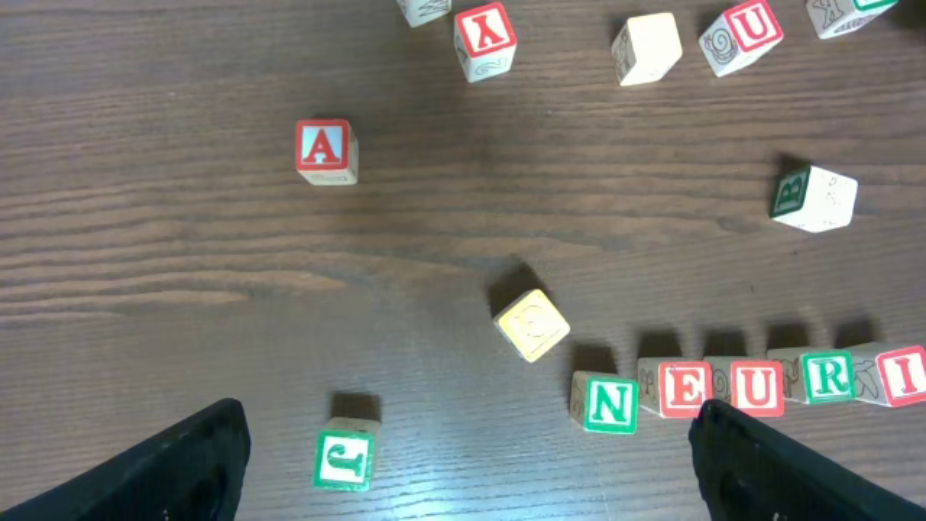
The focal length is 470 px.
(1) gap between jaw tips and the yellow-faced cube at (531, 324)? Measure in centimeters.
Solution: 16.9 cm.
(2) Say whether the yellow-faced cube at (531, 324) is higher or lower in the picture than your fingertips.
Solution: Higher.
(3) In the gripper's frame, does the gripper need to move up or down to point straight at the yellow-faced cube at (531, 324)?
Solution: Down.
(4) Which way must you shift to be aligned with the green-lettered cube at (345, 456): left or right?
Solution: Left.
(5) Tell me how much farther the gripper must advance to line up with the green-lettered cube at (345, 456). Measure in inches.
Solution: 4.2 in.
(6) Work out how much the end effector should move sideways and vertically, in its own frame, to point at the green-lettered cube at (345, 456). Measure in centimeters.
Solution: Left by 6.4 cm; down by 13.0 cm.
